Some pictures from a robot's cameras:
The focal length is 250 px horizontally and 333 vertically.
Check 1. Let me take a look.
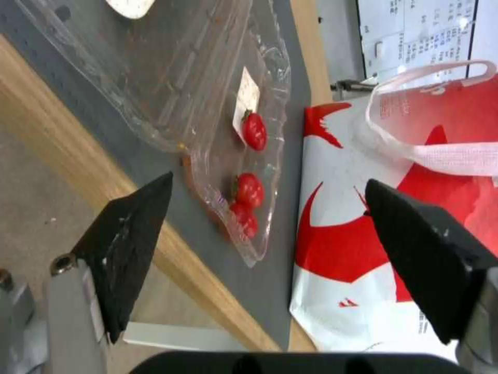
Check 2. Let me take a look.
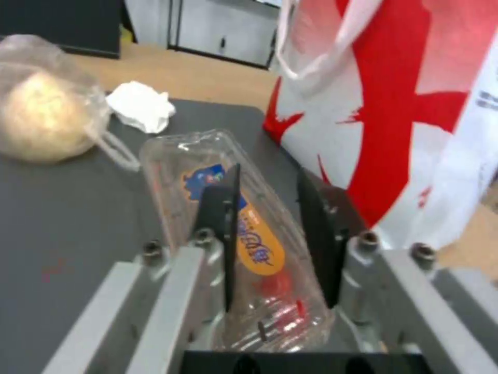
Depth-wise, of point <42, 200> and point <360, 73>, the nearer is point <42, 200>.
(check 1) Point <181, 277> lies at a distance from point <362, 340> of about 257 millimetres.
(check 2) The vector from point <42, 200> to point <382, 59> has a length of 322 millimetres.
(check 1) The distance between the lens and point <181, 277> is 171 millimetres.
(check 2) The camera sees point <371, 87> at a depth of 255 millimetres.
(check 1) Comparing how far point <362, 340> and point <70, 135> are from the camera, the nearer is point <70, 135>.
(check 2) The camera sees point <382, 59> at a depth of 240 millimetres.
